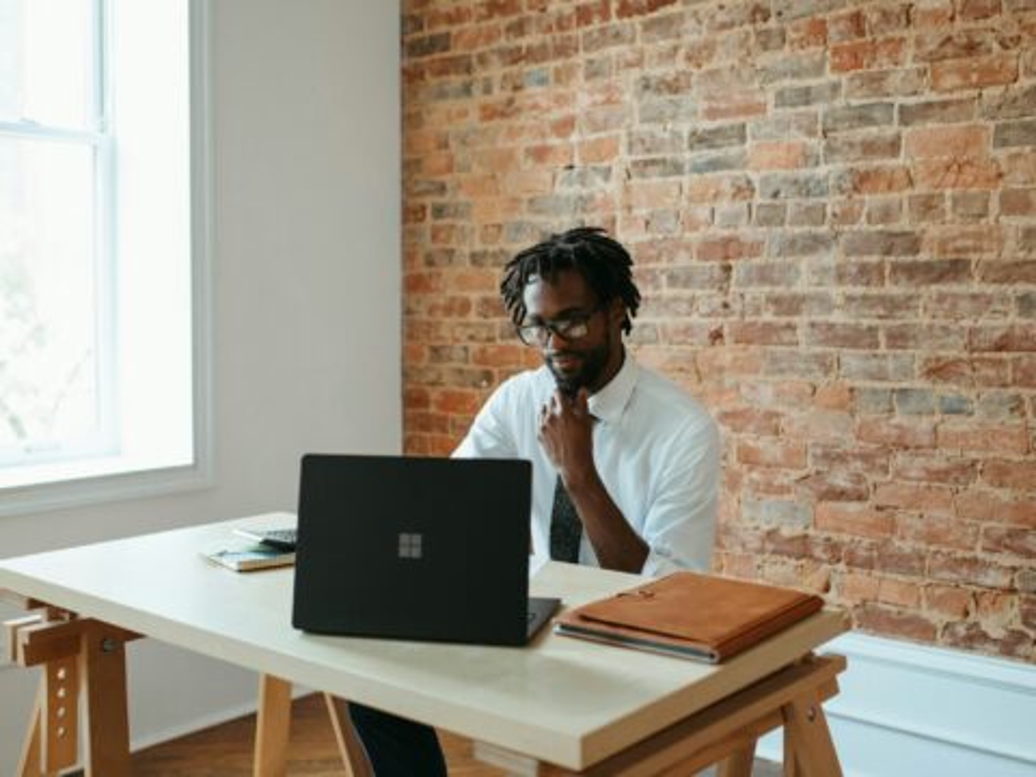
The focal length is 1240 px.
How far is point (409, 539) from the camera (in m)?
1.804
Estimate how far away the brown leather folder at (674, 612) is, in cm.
183.3
